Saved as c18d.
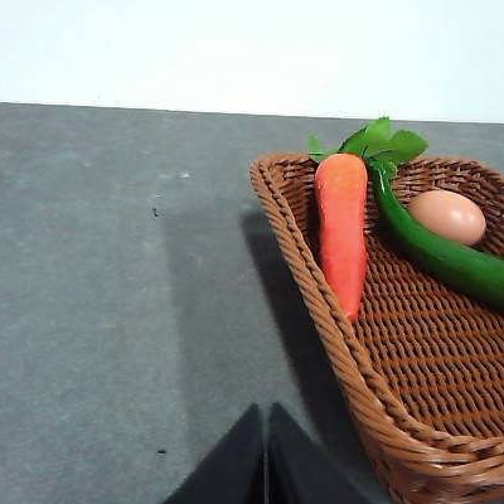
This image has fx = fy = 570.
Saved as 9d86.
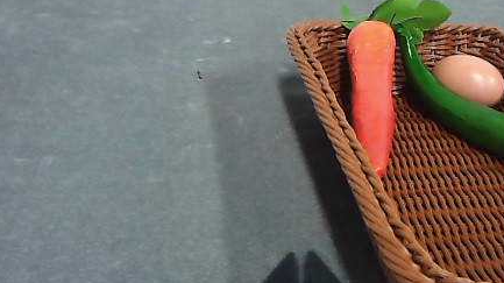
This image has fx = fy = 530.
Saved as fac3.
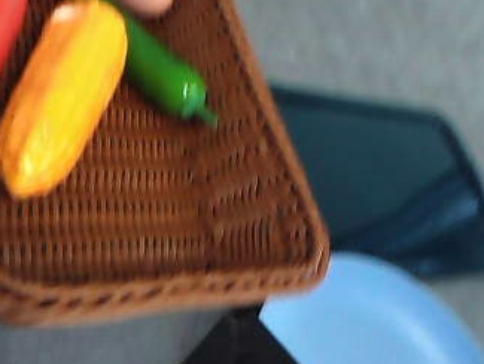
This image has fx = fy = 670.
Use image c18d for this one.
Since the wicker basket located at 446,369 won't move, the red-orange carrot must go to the right in the image to meet it.
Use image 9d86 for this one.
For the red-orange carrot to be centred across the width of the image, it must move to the left.
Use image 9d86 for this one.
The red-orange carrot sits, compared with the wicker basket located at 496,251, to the left in the photo.
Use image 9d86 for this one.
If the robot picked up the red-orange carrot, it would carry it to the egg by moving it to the right in the frame.
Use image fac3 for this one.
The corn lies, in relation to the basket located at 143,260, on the left side of it in the image.
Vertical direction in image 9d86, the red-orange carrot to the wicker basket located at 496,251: down.
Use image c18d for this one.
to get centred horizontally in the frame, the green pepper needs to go left.
